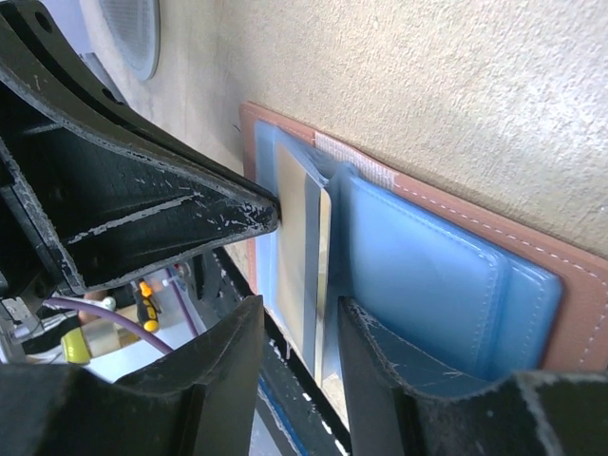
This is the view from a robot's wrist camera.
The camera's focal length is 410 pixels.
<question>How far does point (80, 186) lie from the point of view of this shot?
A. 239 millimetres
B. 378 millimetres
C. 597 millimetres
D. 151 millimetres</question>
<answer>D</answer>
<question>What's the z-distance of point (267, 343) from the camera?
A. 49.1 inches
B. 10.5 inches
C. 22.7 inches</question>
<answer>B</answer>
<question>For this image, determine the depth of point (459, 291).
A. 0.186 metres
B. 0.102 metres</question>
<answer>B</answer>
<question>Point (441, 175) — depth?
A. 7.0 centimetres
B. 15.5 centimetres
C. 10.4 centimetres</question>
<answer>C</answer>
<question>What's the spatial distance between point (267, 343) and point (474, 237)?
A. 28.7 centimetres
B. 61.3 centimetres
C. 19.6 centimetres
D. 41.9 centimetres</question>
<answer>C</answer>
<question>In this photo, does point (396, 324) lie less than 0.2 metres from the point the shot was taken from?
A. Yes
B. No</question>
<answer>A</answer>
